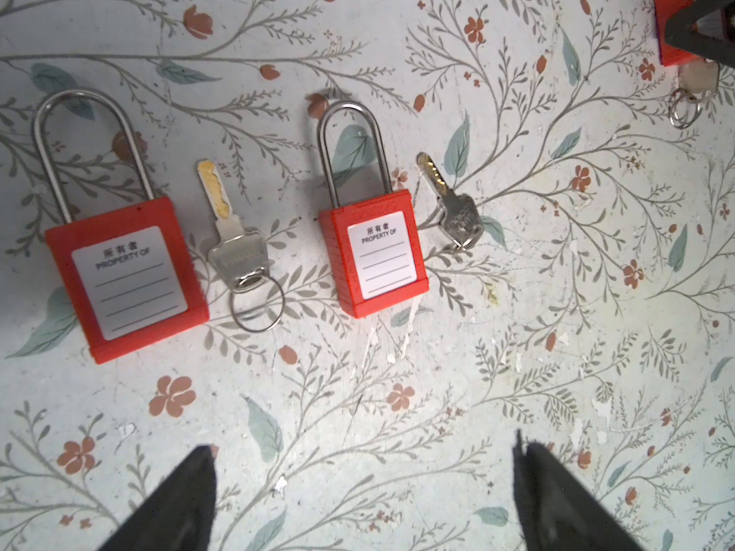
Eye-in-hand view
### If two balls were rolled at equal speed straight from the camera, one to the unlatched padlock at pixel <122, 256> and one to the key at pixel <463, 227>, which object would be hit first, the unlatched padlock at pixel <122, 256> or the key at pixel <463, 227>?
The unlatched padlock.

### In a mirror-image copy of this photo, is the key at pixel <463, 227> to the right or left of the unlatched padlock at pixel <122, 256>?
Left.

### Would the steel shackle at pixel <62, 95> mostly fit inside a crop of the image's left half?
Yes.

### Suppose a light puff of air blows the unlatched padlock at pixel <122, 256> slightly toward the camera's left. Do the unlatched padlock at pixel <122, 256> and the key at pixel <463, 227> end up closer together or further apart?
Further apart.

### If the steel shackle at pixel <62, 95> were nudged toward the picture's centre line, which way would it travel, right or left?
Right.

